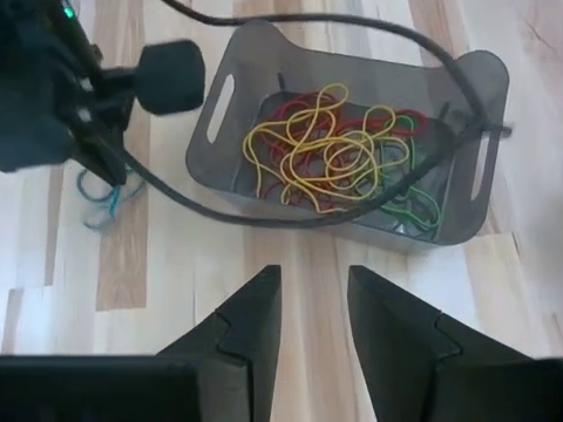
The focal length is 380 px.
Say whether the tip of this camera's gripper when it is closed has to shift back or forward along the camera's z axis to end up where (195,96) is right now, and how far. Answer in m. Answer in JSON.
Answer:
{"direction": "forward", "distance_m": 0.115}

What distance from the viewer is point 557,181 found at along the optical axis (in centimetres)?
30.3

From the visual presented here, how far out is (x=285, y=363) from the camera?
0.29 metres

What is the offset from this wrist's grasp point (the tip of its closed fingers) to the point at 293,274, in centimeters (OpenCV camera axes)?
(0.0, 3.3, 20.3)

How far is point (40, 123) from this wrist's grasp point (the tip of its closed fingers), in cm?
17.0

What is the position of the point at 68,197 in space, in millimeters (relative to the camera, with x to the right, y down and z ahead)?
(-204, -13, 363)

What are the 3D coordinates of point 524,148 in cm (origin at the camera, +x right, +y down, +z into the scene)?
(20.1, -5.2, 31.4)

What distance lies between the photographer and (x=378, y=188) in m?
0.32

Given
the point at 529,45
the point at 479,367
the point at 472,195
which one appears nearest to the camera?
the point at 479,367

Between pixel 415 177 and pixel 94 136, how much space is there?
24.8 centimetres

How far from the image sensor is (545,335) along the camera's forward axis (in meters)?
0.27

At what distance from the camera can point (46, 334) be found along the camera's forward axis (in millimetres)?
327

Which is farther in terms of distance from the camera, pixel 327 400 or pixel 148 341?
pixel 148 341

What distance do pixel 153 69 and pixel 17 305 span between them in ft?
0.85

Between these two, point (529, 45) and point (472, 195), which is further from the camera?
point (529, 45)

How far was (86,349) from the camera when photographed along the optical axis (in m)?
0.32

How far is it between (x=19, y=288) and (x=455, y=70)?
409mm

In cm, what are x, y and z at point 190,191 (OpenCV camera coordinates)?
(-8.2, -1.8, 34.6)

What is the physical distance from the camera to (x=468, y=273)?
0.960ft

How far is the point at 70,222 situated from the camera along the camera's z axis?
0.35 metres

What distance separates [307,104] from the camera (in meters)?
0.35

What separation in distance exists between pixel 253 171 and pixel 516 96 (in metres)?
0.24

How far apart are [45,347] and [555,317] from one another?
1.338 feet

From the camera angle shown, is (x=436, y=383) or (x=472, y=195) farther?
(x=472, y=195)

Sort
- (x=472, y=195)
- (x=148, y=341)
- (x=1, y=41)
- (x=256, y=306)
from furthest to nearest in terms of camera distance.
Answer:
(x=148, y=341) → (x=472, y=195) → (x=1, y=41) → (x=256, y=306)

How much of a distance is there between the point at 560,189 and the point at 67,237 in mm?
424

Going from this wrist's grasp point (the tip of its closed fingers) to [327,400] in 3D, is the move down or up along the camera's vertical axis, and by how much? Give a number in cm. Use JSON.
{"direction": "down", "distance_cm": 12.1}
